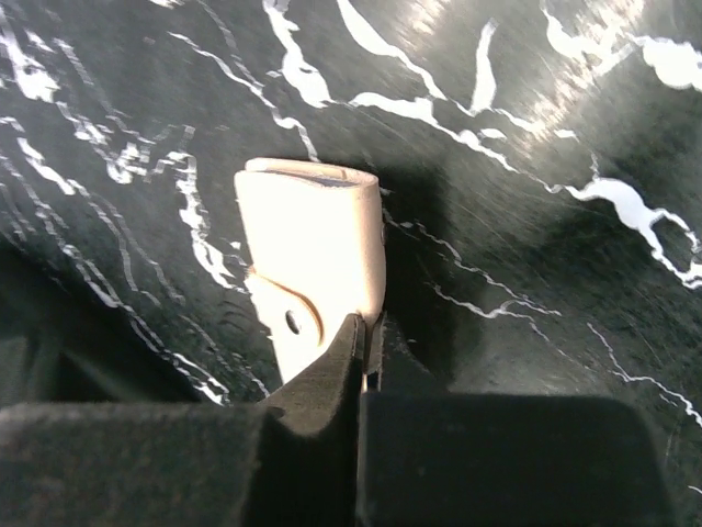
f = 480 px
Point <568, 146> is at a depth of 12.1 cm.
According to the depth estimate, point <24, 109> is 29.2 cm from the camera.
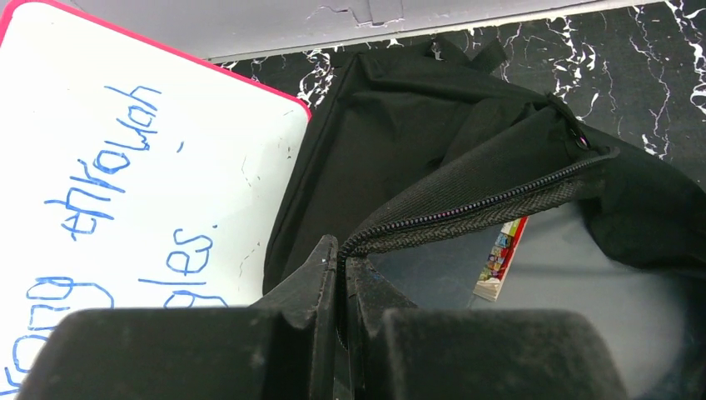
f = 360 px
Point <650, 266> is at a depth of 30.5 cm.
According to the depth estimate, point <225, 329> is 3.2 cm from the camera.
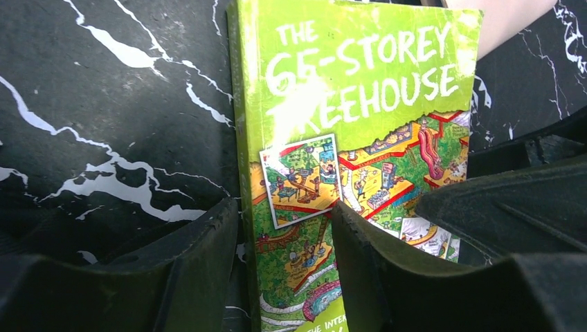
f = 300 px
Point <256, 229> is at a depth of 13.9 cm.
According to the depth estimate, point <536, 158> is 17.5 cm from the camera.
